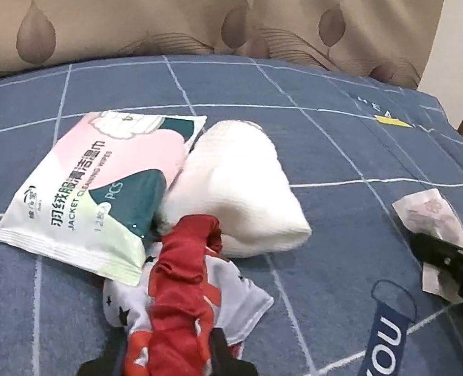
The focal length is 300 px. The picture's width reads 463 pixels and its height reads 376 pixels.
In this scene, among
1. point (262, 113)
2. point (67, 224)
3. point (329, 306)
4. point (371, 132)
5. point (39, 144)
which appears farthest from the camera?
point (371, 132)

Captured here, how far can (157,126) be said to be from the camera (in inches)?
6.85

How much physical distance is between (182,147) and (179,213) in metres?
0.044

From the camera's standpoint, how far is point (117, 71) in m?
0.328

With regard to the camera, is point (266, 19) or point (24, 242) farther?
point (266, 19)

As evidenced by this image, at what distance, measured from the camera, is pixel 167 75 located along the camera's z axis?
333 mm

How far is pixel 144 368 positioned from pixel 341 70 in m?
0.573

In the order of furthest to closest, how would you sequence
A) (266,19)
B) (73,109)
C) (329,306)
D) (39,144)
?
(266,19) > (73,109) > (39,144) > (329,306)

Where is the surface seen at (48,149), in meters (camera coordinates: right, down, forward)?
(-0.138, -0.036, 0.202)

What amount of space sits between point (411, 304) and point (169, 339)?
6.23 inches

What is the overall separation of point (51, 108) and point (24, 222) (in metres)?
0.175

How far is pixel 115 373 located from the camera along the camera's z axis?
73 millimetres

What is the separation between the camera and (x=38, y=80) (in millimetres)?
298

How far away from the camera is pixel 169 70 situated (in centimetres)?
34.9

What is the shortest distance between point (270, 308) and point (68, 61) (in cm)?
37.8

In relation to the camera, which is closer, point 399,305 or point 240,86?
point 399,305

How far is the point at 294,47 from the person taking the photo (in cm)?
46.3

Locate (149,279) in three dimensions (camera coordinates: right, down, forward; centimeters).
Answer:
(-3.2, 3.6, 11.1)

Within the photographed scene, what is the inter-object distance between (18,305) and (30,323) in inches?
0.51

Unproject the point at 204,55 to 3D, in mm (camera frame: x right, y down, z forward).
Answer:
(-30, -194, 410)

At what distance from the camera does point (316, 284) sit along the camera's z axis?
0.518 ft

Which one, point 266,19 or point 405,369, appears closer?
point 405,369

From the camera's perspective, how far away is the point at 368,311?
15.1cm
